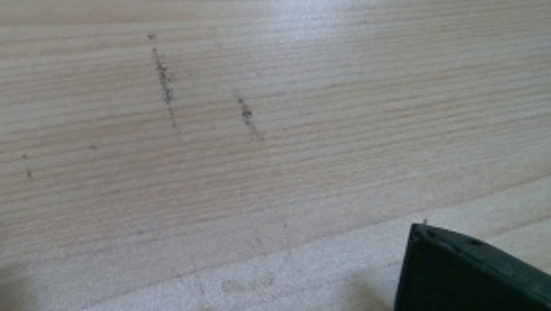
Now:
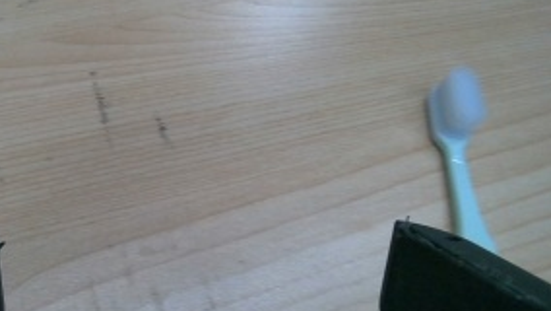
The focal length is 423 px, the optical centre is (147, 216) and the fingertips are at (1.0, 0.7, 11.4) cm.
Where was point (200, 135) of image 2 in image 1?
[299, 124]
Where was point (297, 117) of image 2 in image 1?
[430, 106]
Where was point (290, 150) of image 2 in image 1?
[423, 151]
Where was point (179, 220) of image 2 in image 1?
[276, 243]
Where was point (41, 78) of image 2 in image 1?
[84, 40]
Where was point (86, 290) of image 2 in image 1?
out of view
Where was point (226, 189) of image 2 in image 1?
[338, 201]
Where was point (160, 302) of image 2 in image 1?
out of view
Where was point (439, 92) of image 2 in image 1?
out of view
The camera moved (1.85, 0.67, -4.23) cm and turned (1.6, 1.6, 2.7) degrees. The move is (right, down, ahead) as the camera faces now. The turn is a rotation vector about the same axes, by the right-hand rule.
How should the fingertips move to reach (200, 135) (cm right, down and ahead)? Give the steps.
Same point in image 1: (299, 124)
Lens distortion: small
Corrected for the turn = (299, 124) rotated by (-1.6, -1.6, -2.7) degrees = (281, 130)
Disparity in x = 281 - 200 = 81 px
Pixels from centre = 281 - 147 = 134 px
Depth = (focal length × move right - pixels from centre × move ahead) / disparity = (423 × 1.85 - 134 × (-4.23)) / 81 = (782.55 - (-566.82)) / 81 = 1349.37 / 81 = 16.7 cm
Right of the camera = (x - centre x) × depth / focal length = (200 - 147) × 16.7 / 423 = 2.1 cm
Down from the camera = (y - centre y) × depth / focal length = (135 - 216) × 16.7 / 423 = -3.2 cm
From the fingertips = (right, down, depth) - fingertips = (2.1, -3.2, 16.7) - (1.0, 0.7, 11.4) = (1.1, -3.9, 5.3) cm
Between the fingers? no
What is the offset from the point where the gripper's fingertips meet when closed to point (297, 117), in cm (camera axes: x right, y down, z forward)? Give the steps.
Same point in image 1: (430, 106)
Lens distortion: small
Corrected for the turn = (430, 106) rotated by (-1.6, -1.6, -2.7) degrees = (406, 108)
Disparity in x = 406 - 297 = 109 px
Pixels from centre = 406 - 147 = 259 px
Depth = (focal length × move right - pixels from centre × move ahead) / disparity = (423 × 1.85 - 259 × (-4.23)) / 109 = (782.55 - (-1095.57)) / 109 = 1878.12 / 109 = 17.2 cm
Right of the camera = (x - centre x) × depth / focal length = (297 - 147) × 17.2 / 423 = 6.1 cm
Down from the camera = (y - centre y) × depth / focal length = (117 - 216) × 17.2 / 423 = -4.0 cm
From the fingertips = (right, down, depth) - fingertips = (6.1, -4.0, 17.2) - (1.0, 0.7, 11.4) = (5.1, -4.7, 5.8) cm
Between the fingers? no
